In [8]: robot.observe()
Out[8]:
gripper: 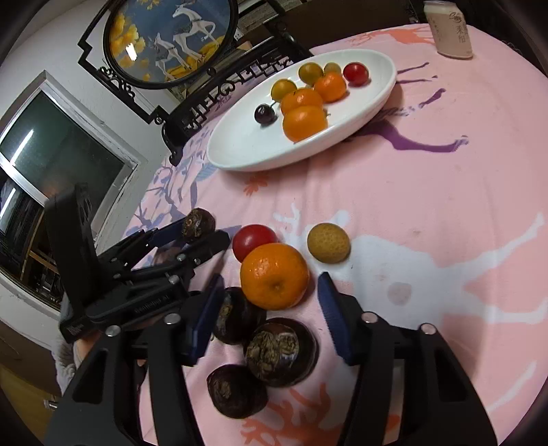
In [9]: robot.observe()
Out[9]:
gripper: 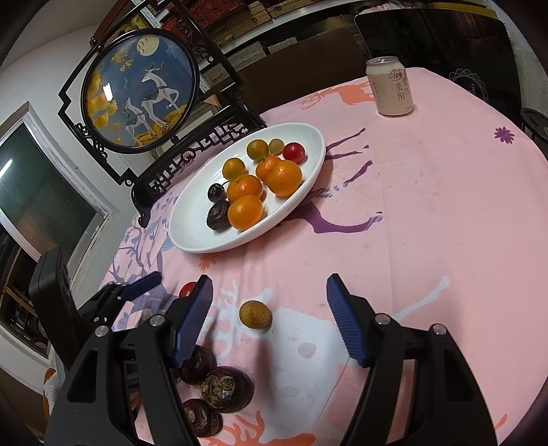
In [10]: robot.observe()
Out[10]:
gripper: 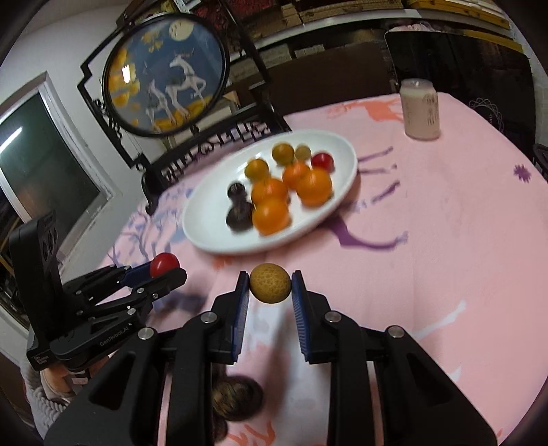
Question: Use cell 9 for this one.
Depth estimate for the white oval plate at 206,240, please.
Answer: Roughly 10.5 in.

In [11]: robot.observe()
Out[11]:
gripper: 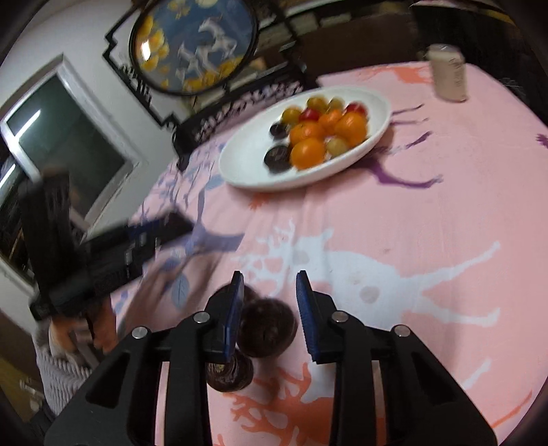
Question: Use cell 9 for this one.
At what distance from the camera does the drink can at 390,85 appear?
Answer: Roughly 8.4 in.

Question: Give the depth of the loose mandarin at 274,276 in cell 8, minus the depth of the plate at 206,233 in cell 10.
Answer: -6.5 in.

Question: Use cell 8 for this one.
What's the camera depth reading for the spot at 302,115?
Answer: Roughly 6.3 in.

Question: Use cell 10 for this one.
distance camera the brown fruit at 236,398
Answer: Roughly 4.3 in.

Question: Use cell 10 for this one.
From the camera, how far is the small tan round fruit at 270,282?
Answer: Roughly 4.6 in.

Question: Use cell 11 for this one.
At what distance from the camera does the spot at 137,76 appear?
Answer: Roughly 13.2 in.

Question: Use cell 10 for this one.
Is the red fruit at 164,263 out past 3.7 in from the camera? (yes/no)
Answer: Yes.

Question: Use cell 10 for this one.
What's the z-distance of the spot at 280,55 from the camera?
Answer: Roughly 33.3 in.

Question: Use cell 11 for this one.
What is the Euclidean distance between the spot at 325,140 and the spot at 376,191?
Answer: Roughly 4.2 in.

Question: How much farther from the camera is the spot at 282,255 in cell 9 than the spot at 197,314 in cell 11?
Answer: 4.8 in.

